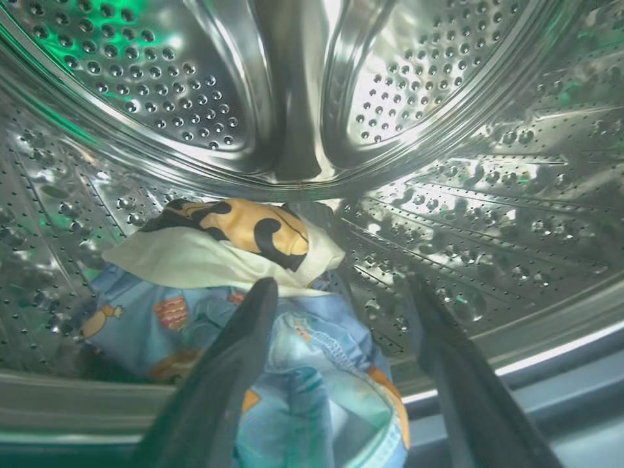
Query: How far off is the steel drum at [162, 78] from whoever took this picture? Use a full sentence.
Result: The distance from the camera to the steel drum at [162, 78] is 28.4 centimeters.
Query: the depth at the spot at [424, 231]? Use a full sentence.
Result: From where the picture was taken, the spot at [424, 231] is about 29.9 centimeters away.
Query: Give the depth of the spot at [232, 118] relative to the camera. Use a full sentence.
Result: The camera sees the spot at [232, 118] at a depth of 31.1 centimeters.
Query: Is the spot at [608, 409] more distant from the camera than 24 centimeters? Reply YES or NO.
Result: NO
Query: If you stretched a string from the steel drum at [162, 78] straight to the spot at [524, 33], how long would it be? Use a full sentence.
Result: As the crow flies, the steel drum at [162, 78] to the spot at [524, 33] is 32.0 centimeters.
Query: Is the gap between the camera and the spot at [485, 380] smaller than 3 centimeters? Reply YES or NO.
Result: NO
